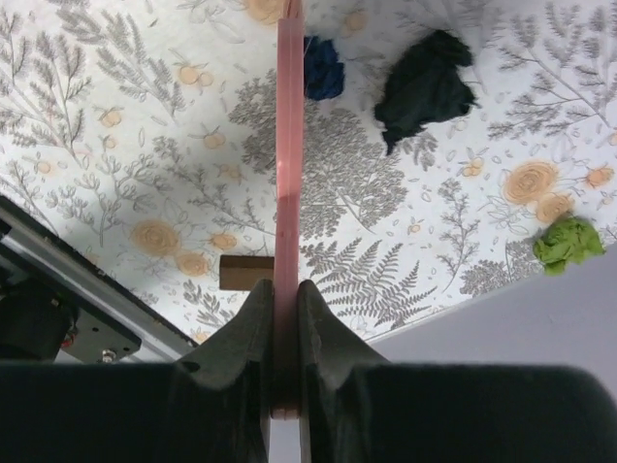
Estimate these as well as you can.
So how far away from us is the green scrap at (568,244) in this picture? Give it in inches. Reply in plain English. From the viewpoint of this photo, the green scrap at (568,244) is 13.8 inches away.
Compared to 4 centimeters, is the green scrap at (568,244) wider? yes
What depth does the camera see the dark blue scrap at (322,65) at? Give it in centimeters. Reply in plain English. The dark blue scrap at (322,65) lies at roughly 25.4 centimeters from the camera.
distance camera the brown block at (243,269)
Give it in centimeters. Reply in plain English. Measured from the camera, the brown block at (243,269) is 35.8 centimeters away.
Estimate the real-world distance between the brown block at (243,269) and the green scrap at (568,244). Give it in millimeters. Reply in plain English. Measured in 3D, the distance from the brown block at (243,269) to the green scrap at (568,244) is 275 millimeters.
